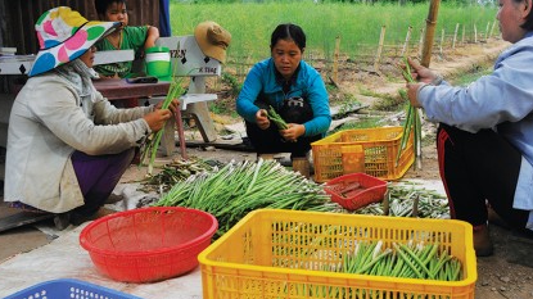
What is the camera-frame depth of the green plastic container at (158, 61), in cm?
424.2
